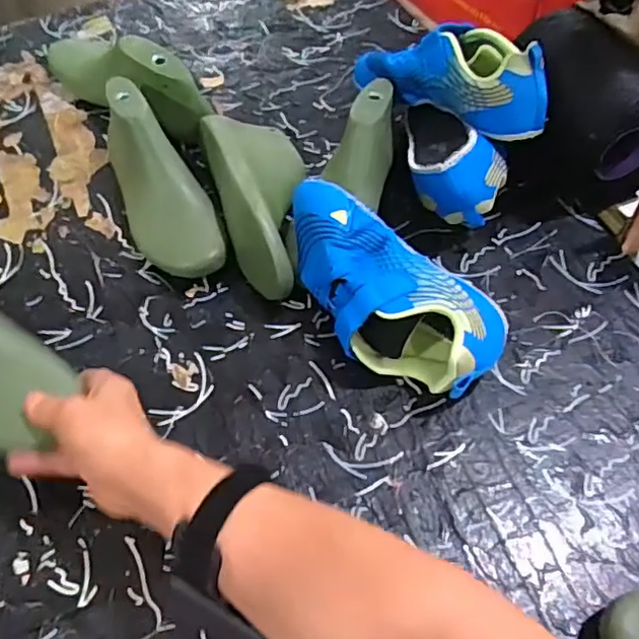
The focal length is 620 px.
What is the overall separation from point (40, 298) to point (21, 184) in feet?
0.518

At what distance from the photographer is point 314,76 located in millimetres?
753

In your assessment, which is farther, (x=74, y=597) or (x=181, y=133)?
(x=181, y=133)

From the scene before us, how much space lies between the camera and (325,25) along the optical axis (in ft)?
2.665

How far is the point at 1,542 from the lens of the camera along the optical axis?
0.453 meters

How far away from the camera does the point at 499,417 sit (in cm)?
50.6

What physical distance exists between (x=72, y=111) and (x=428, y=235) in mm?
439

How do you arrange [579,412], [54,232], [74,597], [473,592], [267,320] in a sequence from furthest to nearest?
[54,232] → [267,320] → [579,412] → [74,597] → [473,592]

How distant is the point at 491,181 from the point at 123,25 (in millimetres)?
545

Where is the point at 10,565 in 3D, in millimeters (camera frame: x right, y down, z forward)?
(-222, 177, 443)

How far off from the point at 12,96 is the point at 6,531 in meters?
0.522

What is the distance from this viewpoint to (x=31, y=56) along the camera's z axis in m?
0.772

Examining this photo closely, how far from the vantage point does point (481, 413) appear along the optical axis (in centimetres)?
50.6

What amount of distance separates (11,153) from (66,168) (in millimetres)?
72

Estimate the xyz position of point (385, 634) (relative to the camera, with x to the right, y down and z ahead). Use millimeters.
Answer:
(28, 132, 260)

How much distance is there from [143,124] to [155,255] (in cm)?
12.2

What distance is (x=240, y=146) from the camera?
1.946 ft

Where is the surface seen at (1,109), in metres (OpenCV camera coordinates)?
(-0.372, -0.246, 0.723)

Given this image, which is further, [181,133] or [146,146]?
[181,133]

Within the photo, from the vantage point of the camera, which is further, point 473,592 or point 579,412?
point 579,412

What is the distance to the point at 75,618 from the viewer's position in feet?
1.395

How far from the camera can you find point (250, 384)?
52.2 cm

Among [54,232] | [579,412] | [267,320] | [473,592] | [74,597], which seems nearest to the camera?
[473,592]
